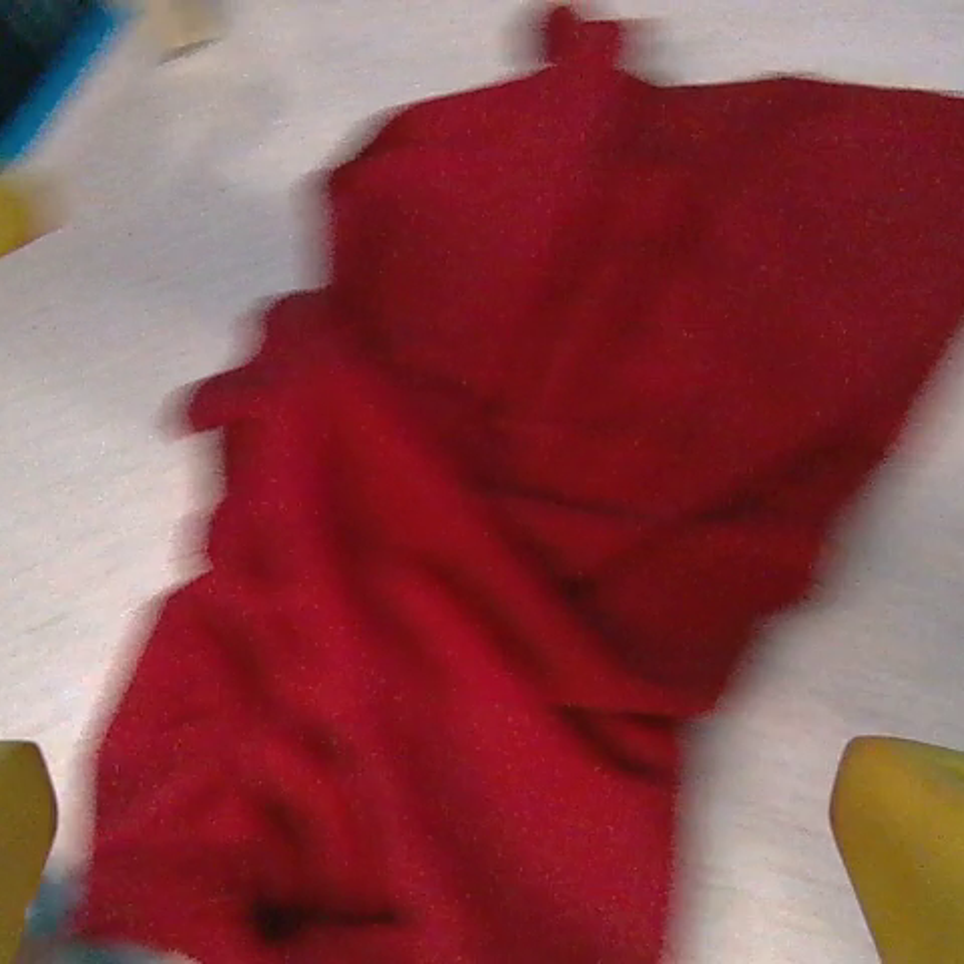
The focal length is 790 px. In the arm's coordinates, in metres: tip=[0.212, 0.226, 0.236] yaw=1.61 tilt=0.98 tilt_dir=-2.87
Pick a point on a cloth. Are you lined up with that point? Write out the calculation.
Cloth: pixel (629, 326)
Where the gripper would land, going straight down: (646, 856)
Gap right in the image ≈ 0.022 m (measured in the arm's xy plane; from this camera angle, the point appears left of the landing spot)
Gap up in the image ≈ 0.209 m
Image right, in the arm's axes = (cos(yaw), sin(yaw)) = (cos(1.61), sin(1.61)) = (-0.039, 0.999)
Image up, in the arm's axes = (-sin(yaw), cos(yaw)) = (-0.999, -0.039)
Move = gap right × image right + gap up × image up = 0.022 × (-0.039, 0.999) + 0.209 × (-0.999, -0.039) = (-0.210, 0.014) m
Target = tip + move = (0.212, 0.226) + (-0.210, 0.014) = (0.002, 0.240) m
Length of the move = √((-0.210)² + 0.014²) = 0.210 m
Lined up (within 0.02 m)? 0.210 ≥ 0.02, so no
